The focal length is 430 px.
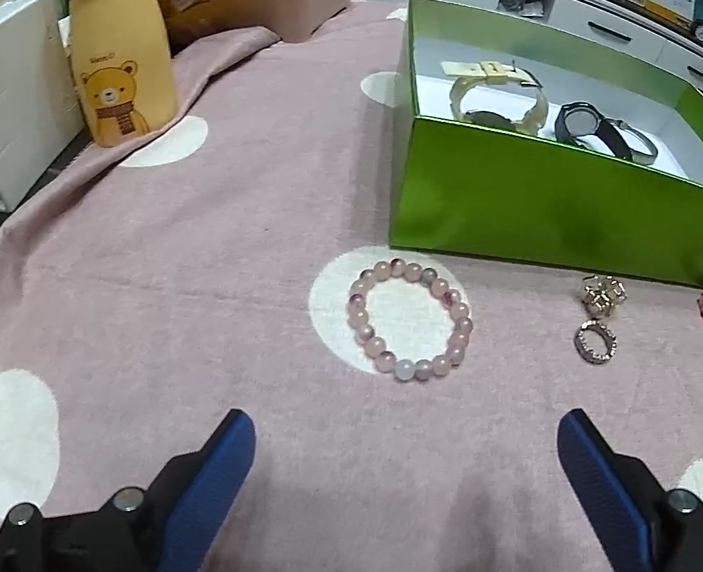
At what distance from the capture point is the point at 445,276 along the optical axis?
20.0cm

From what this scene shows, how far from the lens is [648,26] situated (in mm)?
1321

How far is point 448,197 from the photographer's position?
17.8 cm

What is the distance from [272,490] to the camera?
0.447 ft

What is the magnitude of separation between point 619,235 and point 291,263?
0.164 metres

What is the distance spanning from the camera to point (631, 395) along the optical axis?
164 millimetres

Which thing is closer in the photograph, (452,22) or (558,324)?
(558,324)

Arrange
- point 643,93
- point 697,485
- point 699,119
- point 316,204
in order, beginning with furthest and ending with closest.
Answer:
point 643,93 → point 699,119 → point 316,204 → point 697,485

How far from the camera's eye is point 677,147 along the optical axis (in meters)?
0.298

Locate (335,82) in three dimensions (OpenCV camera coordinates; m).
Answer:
(-0.016, -0.162, 0.313)

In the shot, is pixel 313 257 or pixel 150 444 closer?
pixel 150 444

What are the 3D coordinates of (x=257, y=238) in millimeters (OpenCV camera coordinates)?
(-47, -23, 206)

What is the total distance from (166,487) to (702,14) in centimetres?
272.7

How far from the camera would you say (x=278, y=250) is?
0.202 m

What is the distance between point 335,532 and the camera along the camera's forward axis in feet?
0.422

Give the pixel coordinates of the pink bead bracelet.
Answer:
(409,323)

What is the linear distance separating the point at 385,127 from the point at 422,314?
0.150 meters

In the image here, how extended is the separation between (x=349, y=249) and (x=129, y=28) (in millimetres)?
198

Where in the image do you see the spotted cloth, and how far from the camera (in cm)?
(198, 274), 19.1 cm
